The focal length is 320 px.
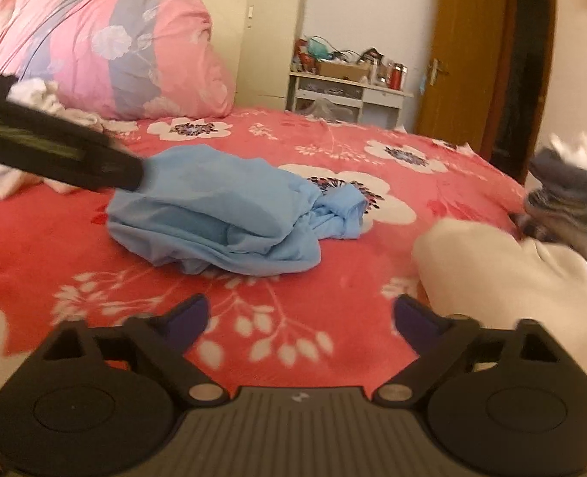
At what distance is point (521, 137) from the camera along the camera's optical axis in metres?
2.204

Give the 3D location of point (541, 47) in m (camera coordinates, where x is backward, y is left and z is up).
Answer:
(-1.553, -1.872, 1.411)

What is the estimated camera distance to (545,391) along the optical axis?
0.046m

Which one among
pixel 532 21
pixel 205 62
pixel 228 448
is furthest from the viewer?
pixel 532 21

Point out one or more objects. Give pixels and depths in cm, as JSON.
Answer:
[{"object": "cream garment", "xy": [519, 286], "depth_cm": 17.6}, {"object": "shelf", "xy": [351, 92], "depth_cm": 198.8}, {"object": "red floral bedspread", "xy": [79, 260], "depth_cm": 24.9}, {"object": "crumpled light blue garment", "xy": [226, 217], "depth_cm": 24.7}, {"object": "rolled pink quilt", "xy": [101, 45], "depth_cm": 63.3}]

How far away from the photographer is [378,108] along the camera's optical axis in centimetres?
206.3

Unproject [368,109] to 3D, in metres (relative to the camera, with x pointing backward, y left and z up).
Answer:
(-2.074, -0.515, 0.890)

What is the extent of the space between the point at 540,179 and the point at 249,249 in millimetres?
400

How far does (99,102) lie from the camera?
2.315 ft

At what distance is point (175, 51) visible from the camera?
74.6 centimetres

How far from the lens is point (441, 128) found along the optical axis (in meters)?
2.045

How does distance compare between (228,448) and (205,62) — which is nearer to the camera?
(228,448)

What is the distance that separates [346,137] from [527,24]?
96.69 inches

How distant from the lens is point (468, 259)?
21.1 centimetres

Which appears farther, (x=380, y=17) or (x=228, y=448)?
(x=380, y=17)

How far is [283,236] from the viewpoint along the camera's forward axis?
0.796ft

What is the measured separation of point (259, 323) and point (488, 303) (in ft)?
0.499

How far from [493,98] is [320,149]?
2.330m
